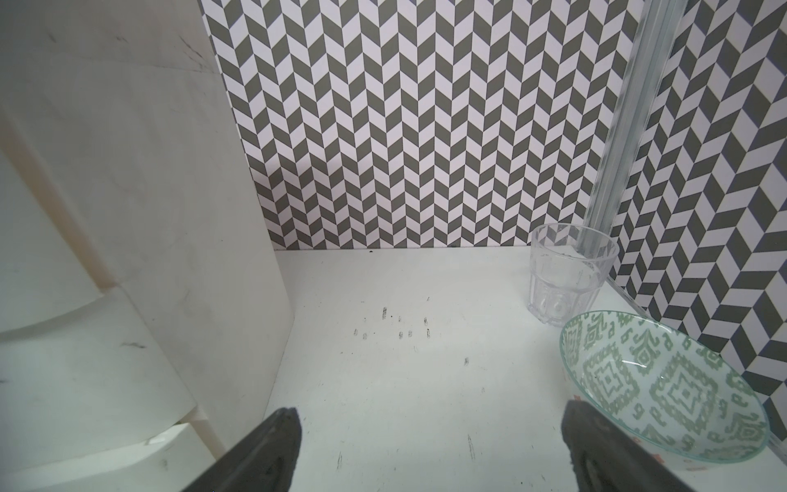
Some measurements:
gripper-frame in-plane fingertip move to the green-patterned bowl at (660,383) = right: 20.1cm, down: 9.9cm
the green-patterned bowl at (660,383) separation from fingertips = 24.4cm
